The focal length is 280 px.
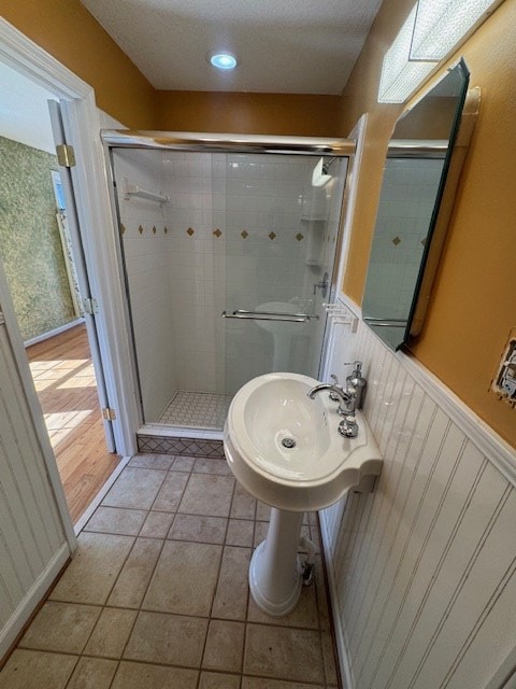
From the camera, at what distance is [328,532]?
1.39m

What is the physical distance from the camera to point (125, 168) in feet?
5.22

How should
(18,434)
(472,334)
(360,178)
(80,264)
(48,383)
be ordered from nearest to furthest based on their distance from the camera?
(472,334)
(18,434)
(360,178)
(80,264)
(48,383)

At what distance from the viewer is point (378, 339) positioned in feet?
3.01

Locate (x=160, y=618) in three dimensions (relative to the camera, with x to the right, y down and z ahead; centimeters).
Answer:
(-39, 110, 113)

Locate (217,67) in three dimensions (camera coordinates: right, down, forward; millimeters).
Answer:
(-231, -1584, 1616)

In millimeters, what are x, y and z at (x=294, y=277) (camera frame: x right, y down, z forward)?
(277, -516, 2170)

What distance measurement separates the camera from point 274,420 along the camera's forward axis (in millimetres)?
1179

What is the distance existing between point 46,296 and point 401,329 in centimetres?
445

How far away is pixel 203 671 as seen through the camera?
1.00 metres

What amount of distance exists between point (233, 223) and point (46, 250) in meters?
3.10

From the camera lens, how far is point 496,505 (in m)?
0.42

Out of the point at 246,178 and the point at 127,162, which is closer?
the point at 127,162

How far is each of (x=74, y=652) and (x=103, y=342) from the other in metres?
1.29

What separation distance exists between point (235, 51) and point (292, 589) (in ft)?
8.46

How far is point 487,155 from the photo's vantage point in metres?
0.48

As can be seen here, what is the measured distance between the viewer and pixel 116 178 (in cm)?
151

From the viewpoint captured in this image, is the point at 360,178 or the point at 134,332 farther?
the point at 134,332

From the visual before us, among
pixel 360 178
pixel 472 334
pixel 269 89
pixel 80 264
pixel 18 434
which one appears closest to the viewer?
pixel 472 334

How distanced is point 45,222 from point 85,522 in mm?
3853

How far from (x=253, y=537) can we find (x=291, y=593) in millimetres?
312

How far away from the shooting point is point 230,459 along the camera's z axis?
2.82 feet
